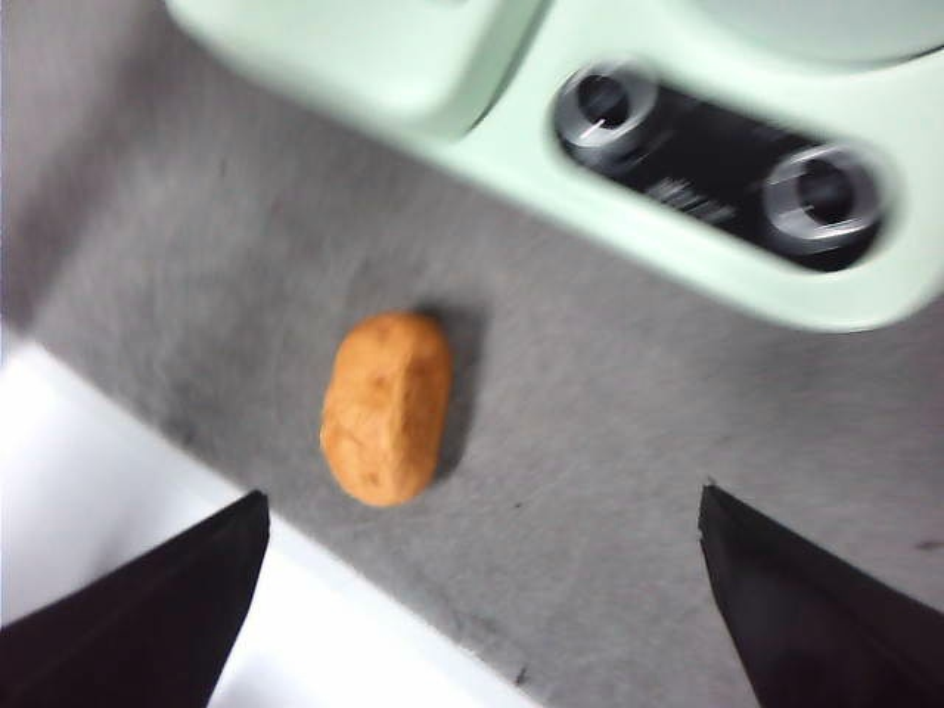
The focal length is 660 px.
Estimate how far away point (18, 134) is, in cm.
43.2
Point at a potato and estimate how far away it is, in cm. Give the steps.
Pixel: (388, 390)
Opposite edges: (370, 505), (399, 314)
Size in the image = sqrt((399 - 370)^2 + (505 - 314)^2) = 193 px
Real size ≈ 9.0 cm
Distance = focal length * real size / size in the image = 660 * 9.0 / 193 = 30.8 cm
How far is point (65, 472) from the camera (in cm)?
40.2
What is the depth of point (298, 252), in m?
0.367
